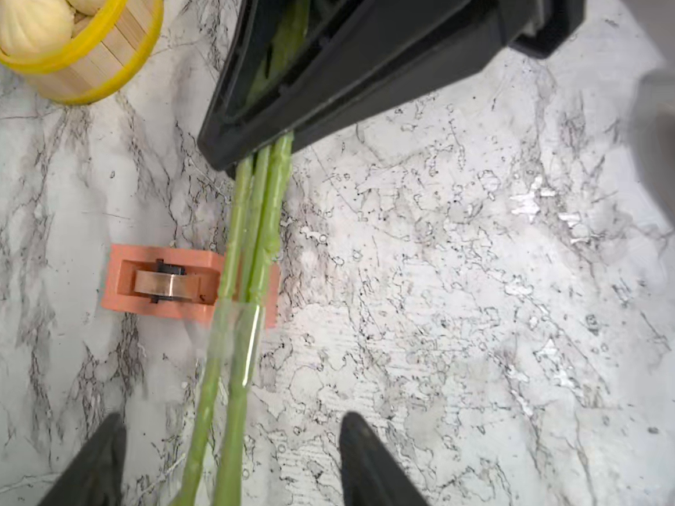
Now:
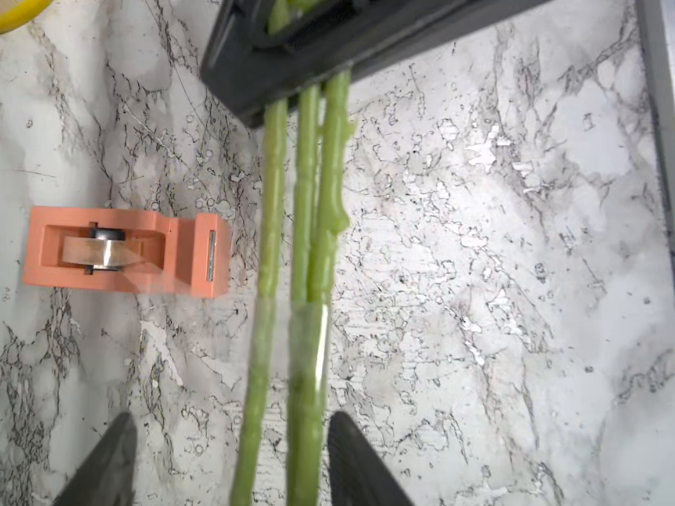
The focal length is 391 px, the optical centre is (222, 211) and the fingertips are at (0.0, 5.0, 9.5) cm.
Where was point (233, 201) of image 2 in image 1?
[281, 243]
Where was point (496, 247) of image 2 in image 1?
[543, 296]
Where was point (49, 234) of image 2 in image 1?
[123, 268]
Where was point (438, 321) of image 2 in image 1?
[481, 367]
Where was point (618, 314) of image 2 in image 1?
out of view
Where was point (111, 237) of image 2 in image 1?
[174, 272]
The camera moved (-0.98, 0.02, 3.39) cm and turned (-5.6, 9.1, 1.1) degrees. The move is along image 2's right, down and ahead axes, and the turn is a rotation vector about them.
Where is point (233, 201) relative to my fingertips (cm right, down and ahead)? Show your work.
In image 1: (281, 243)
Lens distortion: small
Without the rotation = (281, 243) rotated by (5.6, -9.1, -1.1) degrees = (219, 204)
Disparity in x = 219 - 233 = -14 px
Pixels from centre = 219 - 222 = -3 px
Depth = (focal length · move right - pixels from centre · move ahead) / disparity = (391 · (-0.98) - (-3) · 3.39) / (-14) = (-383.18 - (-10.17)) / (-14) = -373.01 / (-14) = 26.6 cm
Right of the camera = (x - centre x) · depth / focal length = (233 - 222) · 26.6 / 391 = 0.7 cm
Down from the camera = (y - centre y) · depth / focal length = (201 - 211) · 26.6 / 391 = -0.7 cm
From the fingertips = (right, down, depth) - fingertips = (0.7, -0.7, 26.6) - (0.0, 5.0, 9.5) = (0.7, -5.7, 17.1) cm
Between the fingers? no
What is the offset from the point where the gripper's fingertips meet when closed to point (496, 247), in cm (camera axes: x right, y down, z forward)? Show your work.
In image 1: (543, 296)
Lens distortion: small
Without the rotation = (543, 296) rotated by (5.6, -9.1, -1.1) degrees = (448, 245)
Disparity in x = 448 - 496 = -48 px
Pixels from centre = 448 - 222 = 226 px
Depth = (focal length · move right - pixels from centre · move ahead) / disparity = (391 · (-0.98) - 226 · 3.39) / (-48) = (-383.18 - 766.14) / (-48) = -1149.32 / (-48) = 23.9 cm
Right of the camera = (x - centre x) · depth / focal length = (496 - 222) · 23.9 / 391 = 16.7 cm
Down from the camera = (y - centre y) · depth / focal length = (247 - 211) · 23.9 / 391 = 2.2 cm
From the fingertips = (right, down, depth) - fingertips = (16.7, 2.2, 23.9) - (0.0, 5.0, 9.5) = (16.7, -2.8, 14.4) cm
Between the fingers? no
